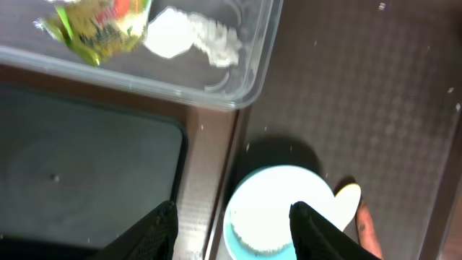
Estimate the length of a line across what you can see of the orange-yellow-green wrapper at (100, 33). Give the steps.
True span ≈ 7.8 cm
Opposite edges: (48, 33), (146, 33)
Apparent span = 146 − 48 = 98 px
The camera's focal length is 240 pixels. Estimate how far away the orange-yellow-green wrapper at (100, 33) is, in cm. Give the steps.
Distance from the camera = focal length × true span ÷ apparent span = 240 × 7.8 ÷ 98 = 19.1 cm
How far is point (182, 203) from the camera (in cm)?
27.4
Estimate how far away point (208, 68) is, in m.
0.260
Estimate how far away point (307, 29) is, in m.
0.273
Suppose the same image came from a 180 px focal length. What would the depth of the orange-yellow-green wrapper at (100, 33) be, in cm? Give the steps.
Distance from the camera = focal length × true span ÷ apparent span = 180 × 7.8 ÷ 98 = 14.3 cm
